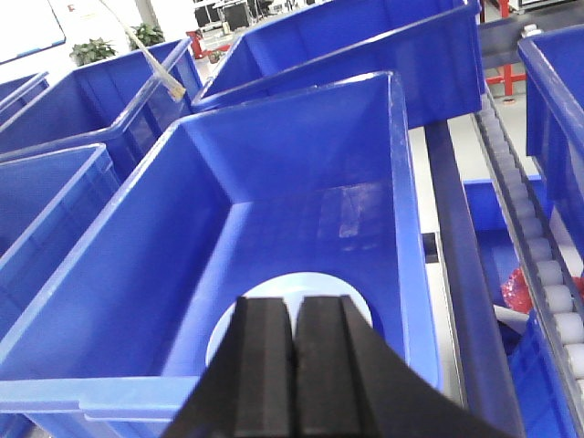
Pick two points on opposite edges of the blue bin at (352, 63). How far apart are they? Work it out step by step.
Physical span ≈ 46.9 cm
Edge pixels: (222, 63), (481, 63)
Apparent span = 481 - 222 = 259 px
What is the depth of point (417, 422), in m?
0.07
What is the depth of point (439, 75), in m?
0.73
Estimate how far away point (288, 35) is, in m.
1.01
